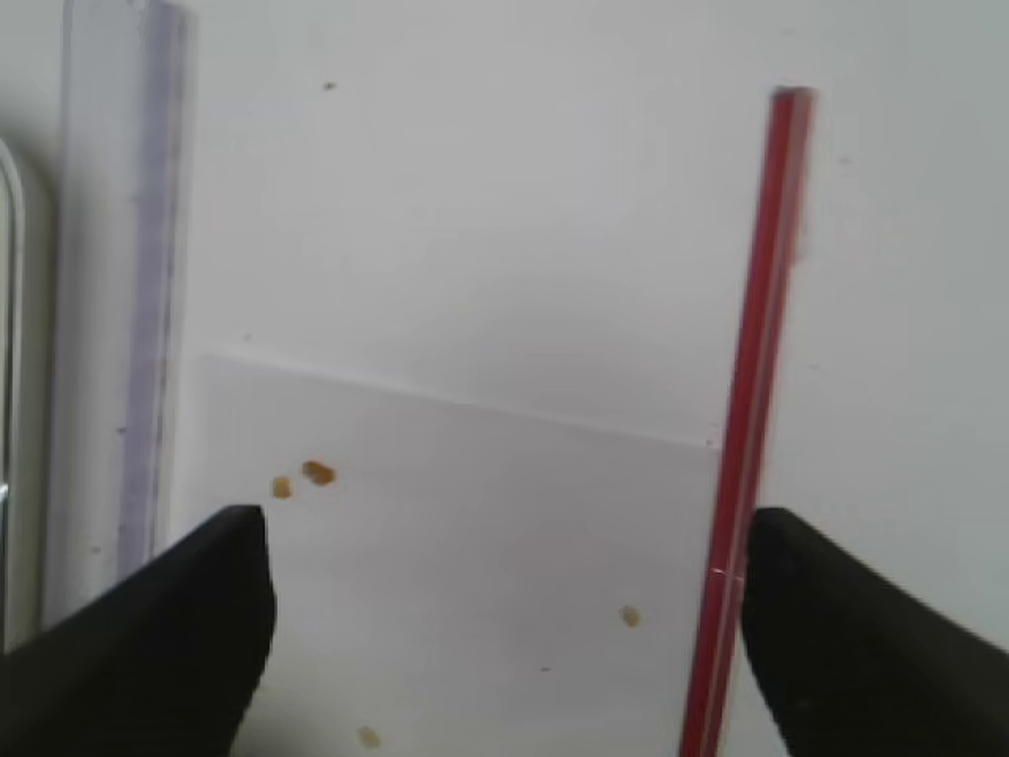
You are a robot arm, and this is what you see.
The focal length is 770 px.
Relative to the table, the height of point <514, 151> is 0.0 in.
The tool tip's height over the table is 3.6 in.
